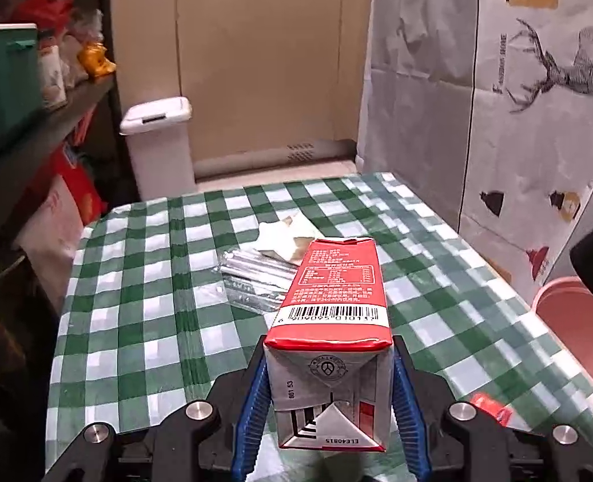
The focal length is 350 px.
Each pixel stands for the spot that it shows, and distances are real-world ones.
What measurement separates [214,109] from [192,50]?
0.725ft

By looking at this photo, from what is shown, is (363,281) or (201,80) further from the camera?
(201,80)

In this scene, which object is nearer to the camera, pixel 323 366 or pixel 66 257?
pixel 323 366

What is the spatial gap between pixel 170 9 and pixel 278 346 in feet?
3.687

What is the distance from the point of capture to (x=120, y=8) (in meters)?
0.784

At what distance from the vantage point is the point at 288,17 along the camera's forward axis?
98.2cm

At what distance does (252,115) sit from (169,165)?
0.387 metres

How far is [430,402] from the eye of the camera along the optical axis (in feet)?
0.250

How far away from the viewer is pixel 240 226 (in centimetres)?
43.9

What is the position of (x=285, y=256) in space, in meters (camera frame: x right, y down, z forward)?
(-0.011, 0.016, 0.366)

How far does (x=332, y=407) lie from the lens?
9.7 centimetres

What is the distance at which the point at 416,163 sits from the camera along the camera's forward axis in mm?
898

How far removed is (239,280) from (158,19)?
0.946 m

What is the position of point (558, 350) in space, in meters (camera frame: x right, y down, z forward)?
(0.249, 0.104, 0.255)

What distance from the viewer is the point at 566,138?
0.453m

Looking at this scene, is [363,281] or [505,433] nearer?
[505,433]

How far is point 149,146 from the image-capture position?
2.784 feet

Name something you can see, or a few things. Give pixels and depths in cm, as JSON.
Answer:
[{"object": "green checked counter", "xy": [150, 295], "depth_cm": 33.8}, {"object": "red-and-white milk carton", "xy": [331, 335], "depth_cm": 9.8}]
